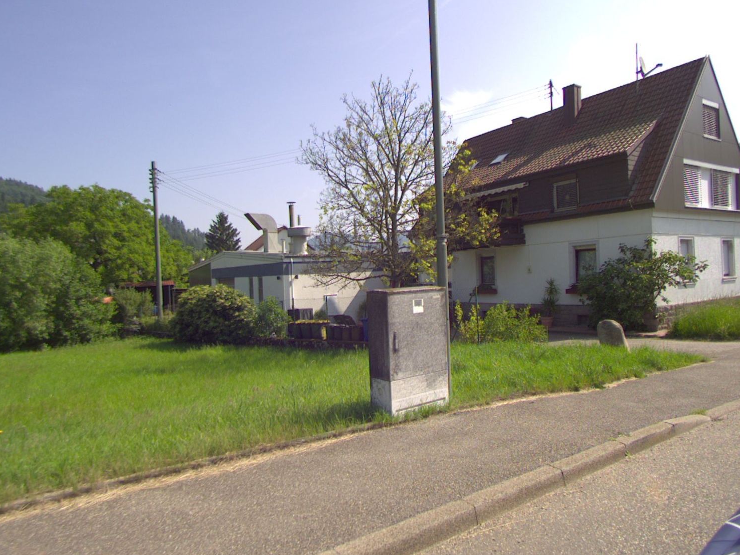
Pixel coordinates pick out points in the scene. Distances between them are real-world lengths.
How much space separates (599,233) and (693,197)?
12.1ft

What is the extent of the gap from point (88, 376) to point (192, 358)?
4586 mm

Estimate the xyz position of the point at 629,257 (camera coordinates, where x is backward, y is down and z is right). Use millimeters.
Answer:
(-18307, -684, 9266)

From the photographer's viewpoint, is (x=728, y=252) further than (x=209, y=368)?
Yes

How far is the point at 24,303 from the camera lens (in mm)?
25321

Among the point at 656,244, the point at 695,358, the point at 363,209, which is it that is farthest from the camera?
the point at 656,244

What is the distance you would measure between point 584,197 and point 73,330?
26867 mm

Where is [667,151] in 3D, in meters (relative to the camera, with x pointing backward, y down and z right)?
(-18.87, -4.47, 10.91)

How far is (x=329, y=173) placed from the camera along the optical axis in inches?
636

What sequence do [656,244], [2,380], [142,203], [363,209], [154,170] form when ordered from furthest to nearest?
1. [142,203]
2. [154,170]
3. [656,244]
4. [363,209]
5. [2,380]

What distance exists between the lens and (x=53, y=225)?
139 feet

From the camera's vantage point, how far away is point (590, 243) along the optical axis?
20455 mm

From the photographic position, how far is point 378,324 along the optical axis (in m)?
4.79

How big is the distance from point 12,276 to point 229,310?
1289 cm

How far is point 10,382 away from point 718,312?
20426 millimetres

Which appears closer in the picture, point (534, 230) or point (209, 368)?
point (209, 368)

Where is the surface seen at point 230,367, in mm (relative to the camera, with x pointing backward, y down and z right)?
(-13894, 2455, -3995)

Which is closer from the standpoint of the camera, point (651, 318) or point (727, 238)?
point (651, 318)

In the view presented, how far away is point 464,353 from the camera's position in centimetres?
1042

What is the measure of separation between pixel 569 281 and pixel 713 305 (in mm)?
5479

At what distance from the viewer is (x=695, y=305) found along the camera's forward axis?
54.1ft

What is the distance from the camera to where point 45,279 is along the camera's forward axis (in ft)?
84.3

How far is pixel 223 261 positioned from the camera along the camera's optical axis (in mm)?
34679
